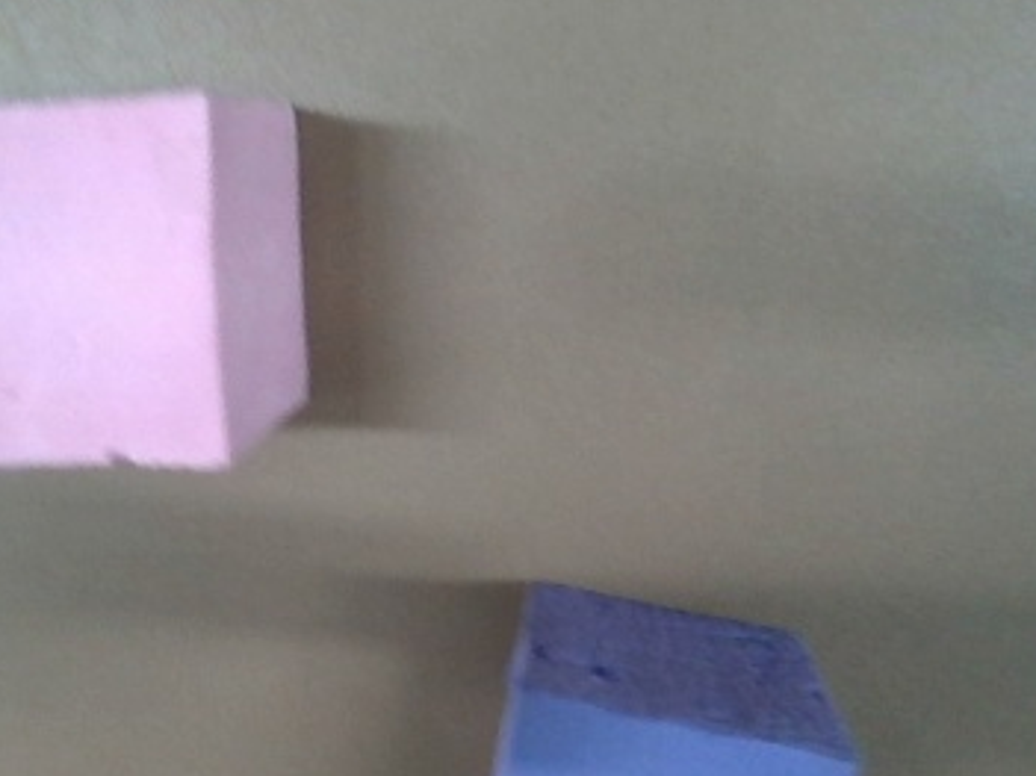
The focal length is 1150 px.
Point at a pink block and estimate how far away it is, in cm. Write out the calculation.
Location: (95, 258)
Opposite edges: (85, 102), (100, 462)
Size in the image = sqrt((100 - 85)**2 + (462 - 102)**2) = 360 px
Physical size ~ 6.1 cm
Distance = focal length * physical size / size in the image = 1150 * 6.1 / 360 = 19.5 cm
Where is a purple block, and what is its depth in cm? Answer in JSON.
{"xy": [653, 715], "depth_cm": 20.1}
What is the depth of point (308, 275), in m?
0.249
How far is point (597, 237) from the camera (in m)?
0.238
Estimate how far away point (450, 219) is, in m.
0.242
